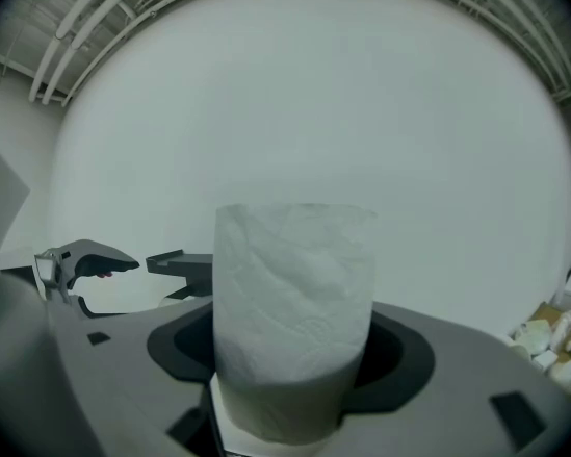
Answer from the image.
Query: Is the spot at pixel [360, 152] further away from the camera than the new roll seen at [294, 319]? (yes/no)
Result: Yes.
